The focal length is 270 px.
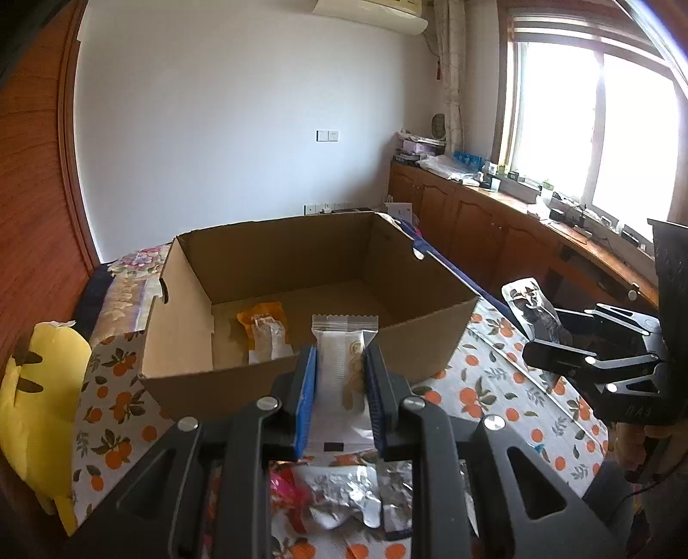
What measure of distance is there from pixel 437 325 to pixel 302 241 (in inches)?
9.31

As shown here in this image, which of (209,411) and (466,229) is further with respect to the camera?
(466,229)

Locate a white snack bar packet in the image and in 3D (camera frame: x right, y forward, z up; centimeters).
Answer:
[344,370], at (0.1, 10.9, -3.6)

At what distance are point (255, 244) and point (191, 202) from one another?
1.69m

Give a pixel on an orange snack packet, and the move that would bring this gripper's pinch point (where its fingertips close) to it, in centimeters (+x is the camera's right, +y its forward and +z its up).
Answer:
[263,329], offset (-9.8, 19.2, -2.2)

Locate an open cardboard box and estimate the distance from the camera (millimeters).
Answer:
(413, 340), 223 millimeters

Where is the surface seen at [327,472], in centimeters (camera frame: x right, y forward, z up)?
(-1.2, 19.2, -16.7)

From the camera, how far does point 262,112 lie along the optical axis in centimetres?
148.7

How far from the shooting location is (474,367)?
31.3 cm

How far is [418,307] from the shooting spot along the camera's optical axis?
0.33 metres

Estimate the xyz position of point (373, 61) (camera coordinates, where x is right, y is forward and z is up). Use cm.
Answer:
(25.4, 150.9, 175.1)

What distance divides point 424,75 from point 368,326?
2527mm

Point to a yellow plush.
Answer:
[35,409]

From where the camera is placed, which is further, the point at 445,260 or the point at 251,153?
the point at 251,153

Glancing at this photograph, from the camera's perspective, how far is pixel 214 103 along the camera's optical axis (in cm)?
130.8

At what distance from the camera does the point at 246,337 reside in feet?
1.10

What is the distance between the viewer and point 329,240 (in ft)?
1.31

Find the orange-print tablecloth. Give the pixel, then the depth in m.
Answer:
(495, 396), 0.274 m

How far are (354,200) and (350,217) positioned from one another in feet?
6.25

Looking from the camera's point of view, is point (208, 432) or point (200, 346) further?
point (200, 346)

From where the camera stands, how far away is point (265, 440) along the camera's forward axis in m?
0.07

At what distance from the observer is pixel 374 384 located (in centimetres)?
9.0
